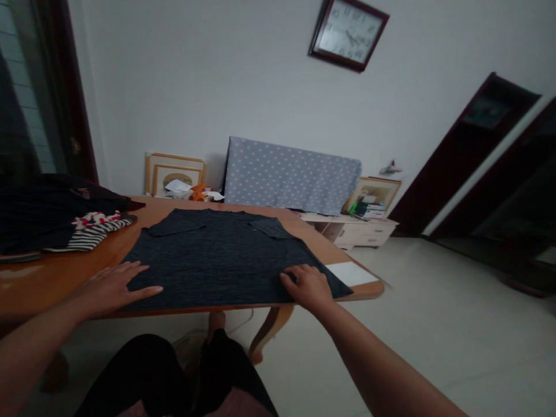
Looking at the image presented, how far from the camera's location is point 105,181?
1.374 m

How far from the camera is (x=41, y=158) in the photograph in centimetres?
102.6

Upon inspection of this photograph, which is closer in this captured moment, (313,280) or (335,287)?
(313,280)

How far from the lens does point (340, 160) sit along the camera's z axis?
1.839 m

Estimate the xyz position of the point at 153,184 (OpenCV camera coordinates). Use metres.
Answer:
(-1.129, -0.297, 1.528)

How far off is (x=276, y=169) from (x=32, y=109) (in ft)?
5.329

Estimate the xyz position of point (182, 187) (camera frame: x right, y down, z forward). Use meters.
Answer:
(-0.846, -0.253, 1.531)

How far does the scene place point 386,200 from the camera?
2.575 m

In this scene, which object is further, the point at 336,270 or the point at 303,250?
the point at 303,250

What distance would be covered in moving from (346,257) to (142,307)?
0.633 metres

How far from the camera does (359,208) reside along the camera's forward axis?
7.852ft

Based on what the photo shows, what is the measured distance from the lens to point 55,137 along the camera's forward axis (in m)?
1.009

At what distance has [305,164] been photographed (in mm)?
1728

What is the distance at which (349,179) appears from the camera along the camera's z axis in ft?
6.676

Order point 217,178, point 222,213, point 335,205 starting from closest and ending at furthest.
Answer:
point 222,213
point 217,178
point 335,205

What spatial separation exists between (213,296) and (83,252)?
37.7 centimetres

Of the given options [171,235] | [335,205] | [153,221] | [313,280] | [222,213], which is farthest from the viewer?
[335,205]

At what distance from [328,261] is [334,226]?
61.84 inches

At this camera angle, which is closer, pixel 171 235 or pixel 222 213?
pixel 171 235

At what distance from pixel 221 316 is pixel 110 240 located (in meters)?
0.756

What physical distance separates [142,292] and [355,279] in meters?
0.535

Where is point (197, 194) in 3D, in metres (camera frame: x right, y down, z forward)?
(-0.683, -0.160, 1.471)

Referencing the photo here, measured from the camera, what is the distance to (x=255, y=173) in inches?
62.28
